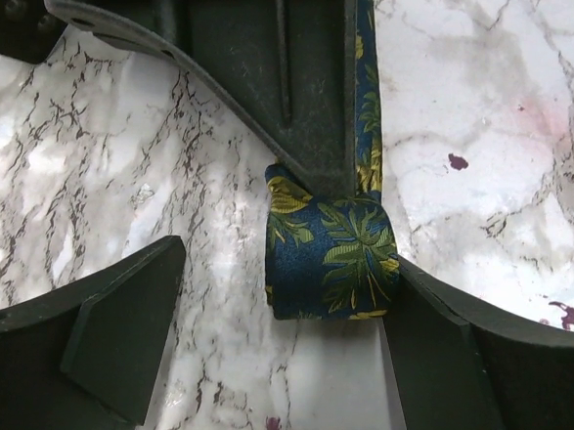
whats closer to the camera point 154,326 or point 232,175
Options: point 154,326 | point 232,175
point 154,326
whats closer to the camera point 563,19 or point 506,274
Options: point 506,274 | point 563,19
point 506,274
whats closer to the camera point 268,108 or point 23,34
Options: point 23,34 | point 268,108
point 268,108
